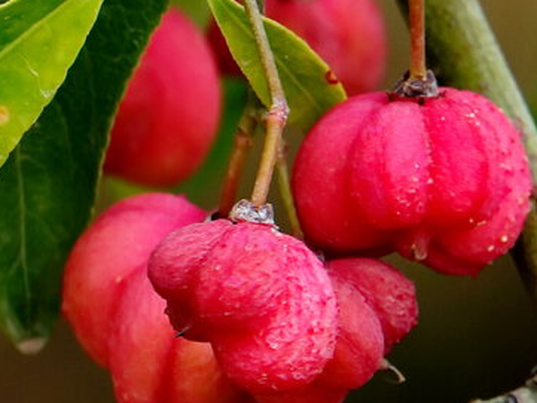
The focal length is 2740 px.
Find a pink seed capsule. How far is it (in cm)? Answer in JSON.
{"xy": [415, 180], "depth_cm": 15.3}
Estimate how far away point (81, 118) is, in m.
0.167
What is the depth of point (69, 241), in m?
0.169
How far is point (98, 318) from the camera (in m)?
0.163
